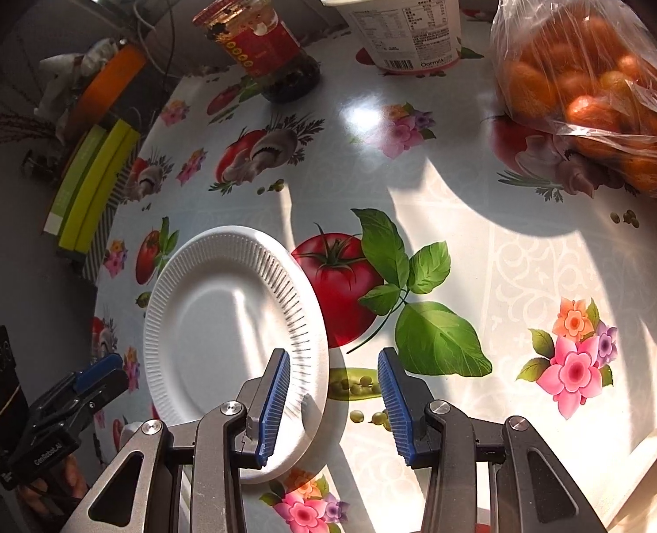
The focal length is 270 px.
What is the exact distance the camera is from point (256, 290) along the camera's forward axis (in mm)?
164

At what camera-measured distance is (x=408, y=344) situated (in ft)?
0.408

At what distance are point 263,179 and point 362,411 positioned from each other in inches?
7.16

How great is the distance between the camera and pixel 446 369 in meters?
0.112

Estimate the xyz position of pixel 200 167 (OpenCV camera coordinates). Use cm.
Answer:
(-14.5, -11.6, 27.3)

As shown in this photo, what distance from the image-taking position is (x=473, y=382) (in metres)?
0.104

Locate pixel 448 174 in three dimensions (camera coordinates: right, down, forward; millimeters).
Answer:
(70, -55, 142)

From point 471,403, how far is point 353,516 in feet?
0.300

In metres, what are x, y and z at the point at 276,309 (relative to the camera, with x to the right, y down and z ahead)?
(-0.030, 0.025, 0.153)

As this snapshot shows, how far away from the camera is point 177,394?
175 millimetres

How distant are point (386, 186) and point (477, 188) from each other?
0.180ft

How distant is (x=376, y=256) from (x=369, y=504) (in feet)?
0.455

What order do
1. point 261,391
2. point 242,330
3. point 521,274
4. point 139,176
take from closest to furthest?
point 261,391
point 521,274
point 242,330
point 139,176

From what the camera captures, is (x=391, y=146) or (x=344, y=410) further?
(x=391, y=146)

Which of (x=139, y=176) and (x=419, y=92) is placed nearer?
(x=419, y=92)

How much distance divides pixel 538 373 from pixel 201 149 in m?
0.379

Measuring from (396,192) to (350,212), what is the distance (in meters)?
0.030

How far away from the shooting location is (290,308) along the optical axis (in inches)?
5.69

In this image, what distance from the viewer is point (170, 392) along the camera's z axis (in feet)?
0.579

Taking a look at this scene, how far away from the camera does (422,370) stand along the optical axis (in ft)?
0.384

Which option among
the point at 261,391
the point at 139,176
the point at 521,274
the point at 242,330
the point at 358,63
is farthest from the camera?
the point at 139,176

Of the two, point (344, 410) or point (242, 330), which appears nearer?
point (344, 410)

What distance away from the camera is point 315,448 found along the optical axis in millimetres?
125
